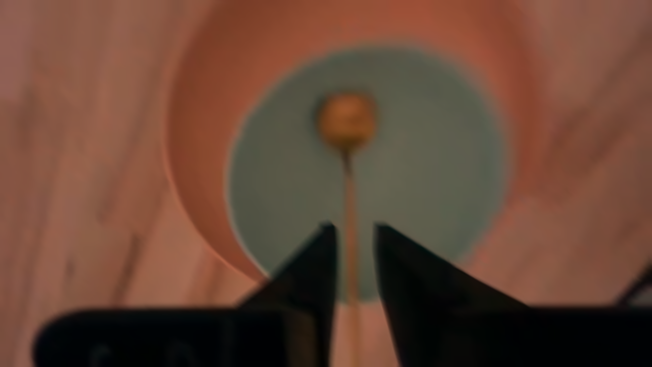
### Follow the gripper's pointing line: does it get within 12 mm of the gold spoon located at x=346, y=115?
No.

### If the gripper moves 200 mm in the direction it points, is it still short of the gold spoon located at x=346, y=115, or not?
No.

